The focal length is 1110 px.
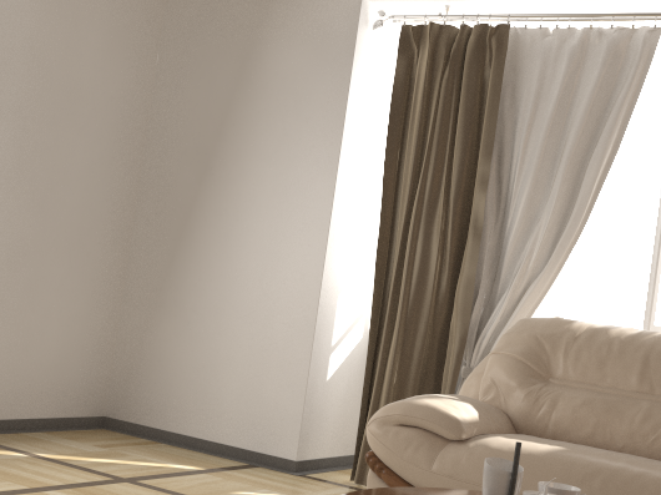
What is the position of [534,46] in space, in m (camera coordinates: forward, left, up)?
(5.06, -0.93, 0.91)

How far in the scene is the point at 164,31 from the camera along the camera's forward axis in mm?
5905

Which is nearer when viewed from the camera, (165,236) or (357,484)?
(357,484)

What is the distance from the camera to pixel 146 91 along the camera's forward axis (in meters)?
5.86

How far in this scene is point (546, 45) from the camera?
5028 millimetres

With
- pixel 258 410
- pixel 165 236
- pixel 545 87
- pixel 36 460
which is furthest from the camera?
pixel 165 236

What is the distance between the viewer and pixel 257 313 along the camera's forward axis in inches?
213

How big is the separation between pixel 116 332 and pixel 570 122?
8.46 feet

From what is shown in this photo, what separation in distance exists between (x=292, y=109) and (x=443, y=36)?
82cm

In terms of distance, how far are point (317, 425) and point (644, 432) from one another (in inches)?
77.4

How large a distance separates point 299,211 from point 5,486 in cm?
201

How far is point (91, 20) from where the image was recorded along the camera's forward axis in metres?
5.45

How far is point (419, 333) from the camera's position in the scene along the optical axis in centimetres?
512

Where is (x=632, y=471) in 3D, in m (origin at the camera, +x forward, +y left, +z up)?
(3.34, -0.91, -0.68)

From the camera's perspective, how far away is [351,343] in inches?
220

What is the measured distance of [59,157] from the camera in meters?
5.35

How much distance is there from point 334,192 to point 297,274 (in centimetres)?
44

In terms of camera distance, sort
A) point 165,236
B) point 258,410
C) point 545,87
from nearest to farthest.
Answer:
point 545,87
point 258,410
point 165,236

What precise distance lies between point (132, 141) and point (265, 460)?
5.94 feet

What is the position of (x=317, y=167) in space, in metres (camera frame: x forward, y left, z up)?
(5.34, 0.06, 0.38)

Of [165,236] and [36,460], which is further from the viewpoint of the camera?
[165,236]

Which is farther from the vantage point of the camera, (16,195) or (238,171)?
(238,171)

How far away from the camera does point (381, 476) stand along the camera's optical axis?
370cm
